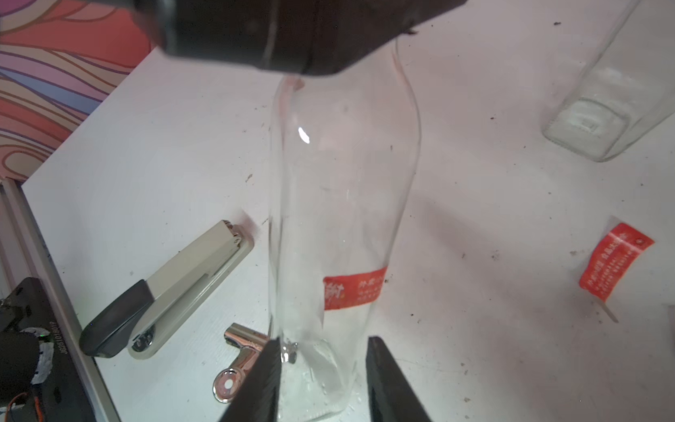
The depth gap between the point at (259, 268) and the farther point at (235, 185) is 41 millimeters.
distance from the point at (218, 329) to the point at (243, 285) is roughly 43 millimeters
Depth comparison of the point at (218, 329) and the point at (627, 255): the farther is the point at (218, 329).
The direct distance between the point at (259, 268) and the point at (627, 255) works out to 295 millimeters.
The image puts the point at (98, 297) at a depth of 301 millimeters.
